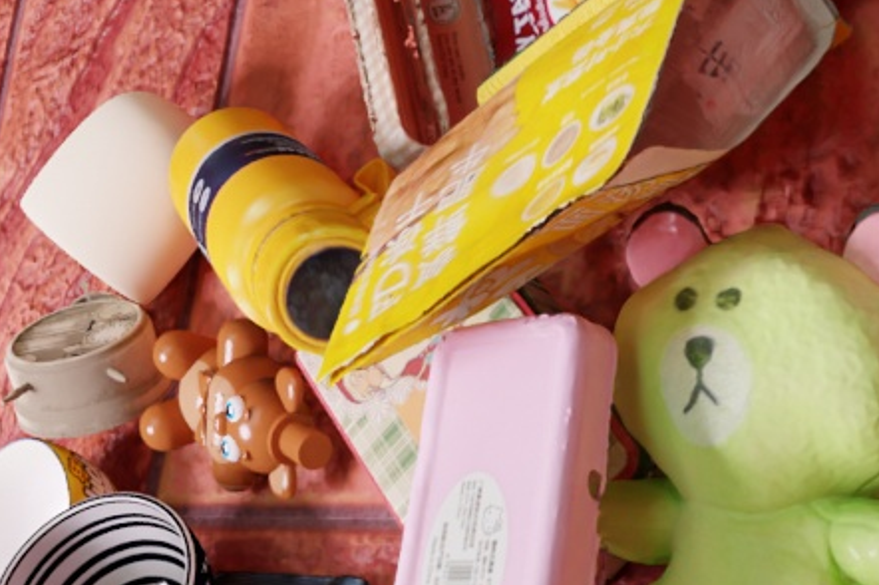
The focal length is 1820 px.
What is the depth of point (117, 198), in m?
1.00
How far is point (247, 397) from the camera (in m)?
0.91
